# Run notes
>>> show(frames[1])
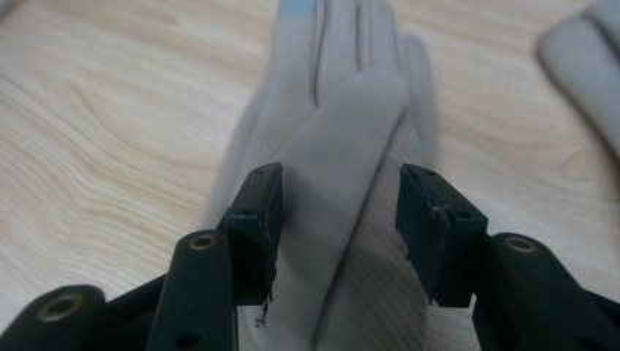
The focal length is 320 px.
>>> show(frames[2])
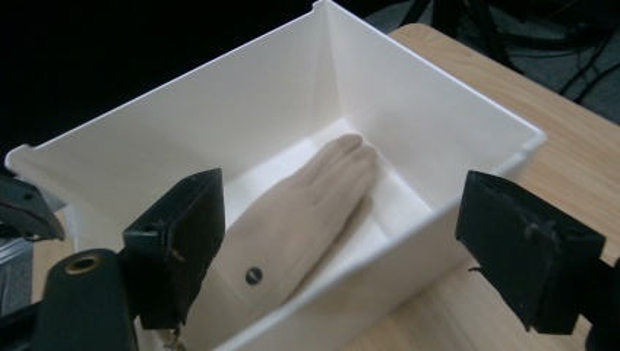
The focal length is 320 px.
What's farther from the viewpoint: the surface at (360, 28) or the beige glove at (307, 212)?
the beige glove at (307, 212)
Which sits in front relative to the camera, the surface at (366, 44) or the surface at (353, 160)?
the surface at (366, 44)
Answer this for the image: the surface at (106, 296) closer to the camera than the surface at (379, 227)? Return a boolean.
true
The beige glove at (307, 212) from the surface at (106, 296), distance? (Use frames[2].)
25.7 centimeters
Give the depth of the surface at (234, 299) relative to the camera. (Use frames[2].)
28.1 centimeters
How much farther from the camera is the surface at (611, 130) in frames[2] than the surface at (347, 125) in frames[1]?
20.3 centimeters
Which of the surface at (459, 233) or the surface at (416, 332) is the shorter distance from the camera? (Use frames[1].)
the surface at (459, 233)
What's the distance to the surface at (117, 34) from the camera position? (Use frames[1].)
17.2 centimeters
